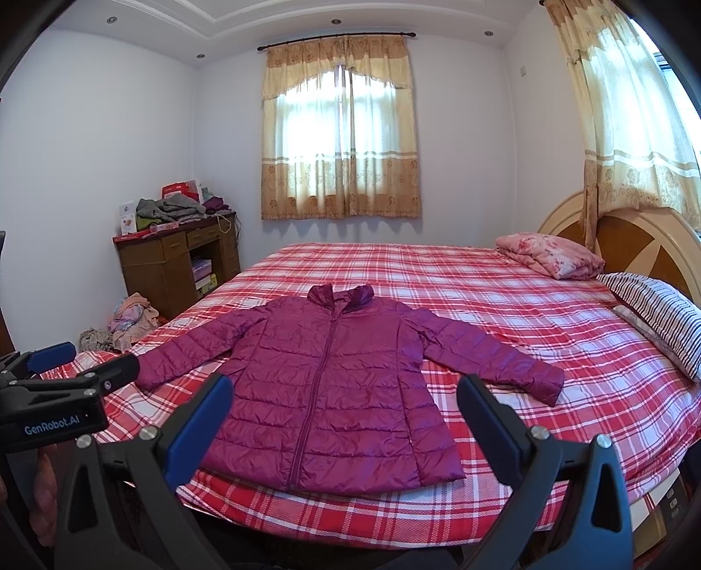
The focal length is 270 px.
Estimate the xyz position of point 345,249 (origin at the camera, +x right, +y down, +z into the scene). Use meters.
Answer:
(0.023, -0.275, 1.470)

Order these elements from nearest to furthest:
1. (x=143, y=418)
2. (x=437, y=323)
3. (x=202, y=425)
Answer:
(x=202, y=425) < (x=143, y=418) < (x=437, y=323)

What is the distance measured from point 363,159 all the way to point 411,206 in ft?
1.939

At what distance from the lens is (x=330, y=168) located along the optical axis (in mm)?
2175

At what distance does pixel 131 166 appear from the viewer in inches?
60.54

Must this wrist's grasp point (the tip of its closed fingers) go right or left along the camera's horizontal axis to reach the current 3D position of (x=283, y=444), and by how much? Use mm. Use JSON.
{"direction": "left", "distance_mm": 80}

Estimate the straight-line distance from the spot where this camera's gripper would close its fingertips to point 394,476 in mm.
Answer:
237

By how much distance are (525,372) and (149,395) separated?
2.380 feet

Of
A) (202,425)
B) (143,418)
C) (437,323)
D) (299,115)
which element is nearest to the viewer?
(202,425)

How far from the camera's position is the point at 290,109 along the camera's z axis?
2.004 meters

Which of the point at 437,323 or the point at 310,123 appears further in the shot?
the point at 310,123

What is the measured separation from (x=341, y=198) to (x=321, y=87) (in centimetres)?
111.9

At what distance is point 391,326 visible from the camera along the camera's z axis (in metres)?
0.579

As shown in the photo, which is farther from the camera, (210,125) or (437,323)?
(210,125)

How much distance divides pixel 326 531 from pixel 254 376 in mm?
296

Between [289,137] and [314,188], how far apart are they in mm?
566

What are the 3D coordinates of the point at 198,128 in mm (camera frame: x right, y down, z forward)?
(-1565, -1873, 2192)

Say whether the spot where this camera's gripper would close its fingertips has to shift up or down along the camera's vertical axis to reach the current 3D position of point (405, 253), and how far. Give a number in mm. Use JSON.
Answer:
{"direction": "up", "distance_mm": 281}

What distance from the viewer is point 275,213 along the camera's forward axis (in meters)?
2.391

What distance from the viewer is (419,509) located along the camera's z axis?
243mm

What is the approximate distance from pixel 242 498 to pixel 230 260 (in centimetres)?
250.3

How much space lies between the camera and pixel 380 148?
2.057 m

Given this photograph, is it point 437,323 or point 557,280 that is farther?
point 557,280

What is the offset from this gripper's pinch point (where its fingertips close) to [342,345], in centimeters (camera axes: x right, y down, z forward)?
(0.0, 5.7, 42.0)

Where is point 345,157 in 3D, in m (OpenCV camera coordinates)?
(0.036, -1.230, 2.104)

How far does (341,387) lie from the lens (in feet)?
1.403

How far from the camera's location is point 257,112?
208.1cm
